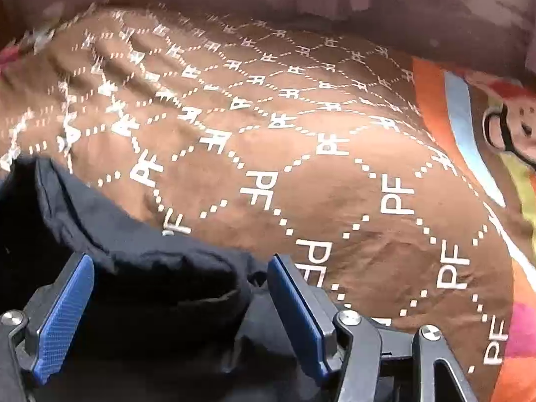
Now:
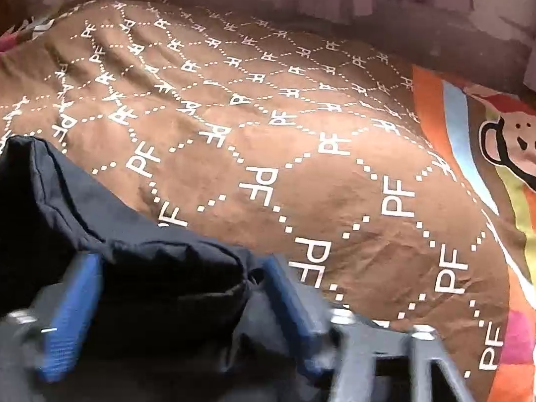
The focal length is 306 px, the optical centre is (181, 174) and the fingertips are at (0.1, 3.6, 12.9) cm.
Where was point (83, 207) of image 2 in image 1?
[88, 219]
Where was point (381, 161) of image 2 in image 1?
[380, 160]
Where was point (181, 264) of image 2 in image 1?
[177, 273]
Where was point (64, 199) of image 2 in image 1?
[69, 214]
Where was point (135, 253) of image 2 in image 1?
[135, 264]
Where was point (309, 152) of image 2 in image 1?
[308, 154]
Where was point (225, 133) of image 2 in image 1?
[225, 138]
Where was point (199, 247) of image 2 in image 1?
[193, 256]
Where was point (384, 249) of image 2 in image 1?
[385, 247]
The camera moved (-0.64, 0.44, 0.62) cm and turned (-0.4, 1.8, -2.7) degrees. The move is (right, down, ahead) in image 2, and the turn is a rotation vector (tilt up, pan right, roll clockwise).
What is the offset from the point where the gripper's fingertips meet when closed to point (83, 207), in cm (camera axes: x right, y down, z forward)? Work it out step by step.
Same point in image 1: (88, 219)
Lens distortion: small
Corrected for the turn = (88, 219) rotated by (0.4, -1.8, 2.7) degrees = (75, 213)
Shift in x = 75 − 83 = -8 px, too small to triangulate
Depth by eye ≈ 14.0 cm
Right of the camera ≈ -4.7 cm
Down from the camera ≈ 1.5 cm
From the fingertips = (right, down, depth) − fingertips = (-4.7, 1.5, 14.0) − (0.1, 3.6, 12.9) = (-4.8, -2.1, 1.1) cm
Between the fingers? no
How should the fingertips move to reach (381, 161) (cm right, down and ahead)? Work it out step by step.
Same point in image 1: (380, 160)
Lens distortion: too large to triangulate
Depth by eye ≈ 19.8 cm
Right of the camera ≈ 15.5 cm
Down from the camera ≈ -1.0 cm
From the fingertips = (right, down, depth) − fingertips = (15.5, -1.0, 19.8) − (0.1, 3.6, 12.9) = (15.4, -4.6, 6.9) cm
Between the fingers? no
